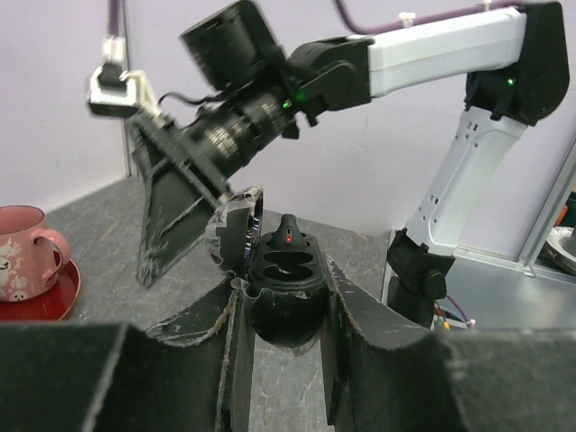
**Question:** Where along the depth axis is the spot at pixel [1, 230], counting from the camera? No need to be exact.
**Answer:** 19 in

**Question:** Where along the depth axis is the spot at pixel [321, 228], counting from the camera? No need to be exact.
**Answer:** 32 in

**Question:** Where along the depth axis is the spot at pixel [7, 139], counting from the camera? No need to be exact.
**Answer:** 26 in

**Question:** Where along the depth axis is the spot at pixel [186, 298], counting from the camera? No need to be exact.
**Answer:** 22 in

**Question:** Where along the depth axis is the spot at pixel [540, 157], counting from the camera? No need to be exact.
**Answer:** 27 in

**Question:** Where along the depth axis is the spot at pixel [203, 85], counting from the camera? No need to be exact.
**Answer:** 33 in

